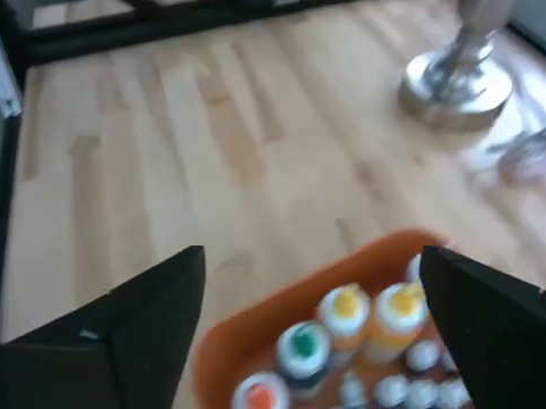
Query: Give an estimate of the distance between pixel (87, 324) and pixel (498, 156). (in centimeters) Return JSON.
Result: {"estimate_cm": 46.7}
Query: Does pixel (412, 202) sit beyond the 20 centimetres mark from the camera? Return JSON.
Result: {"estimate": true}
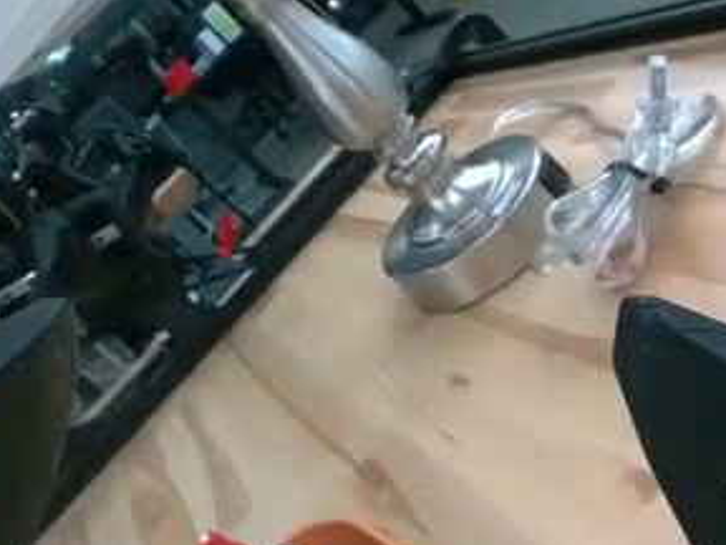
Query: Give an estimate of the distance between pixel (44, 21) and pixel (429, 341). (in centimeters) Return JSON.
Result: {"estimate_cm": 28.2}
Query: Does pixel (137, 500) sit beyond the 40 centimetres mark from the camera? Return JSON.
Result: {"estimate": true}
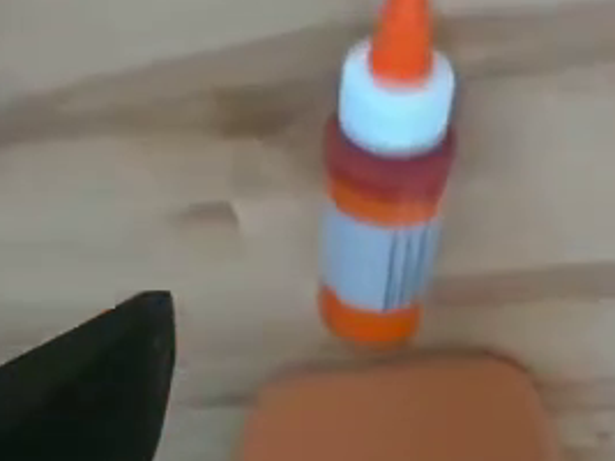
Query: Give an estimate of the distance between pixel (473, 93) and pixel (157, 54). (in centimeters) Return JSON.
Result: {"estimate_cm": 8.8}
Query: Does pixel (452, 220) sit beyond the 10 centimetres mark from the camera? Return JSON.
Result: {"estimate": true}
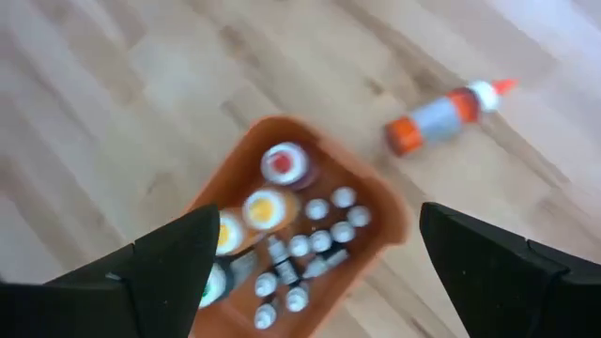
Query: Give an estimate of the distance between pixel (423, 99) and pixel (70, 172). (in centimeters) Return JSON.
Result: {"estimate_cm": 39.1}
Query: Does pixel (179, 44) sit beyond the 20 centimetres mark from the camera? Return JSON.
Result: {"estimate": true}
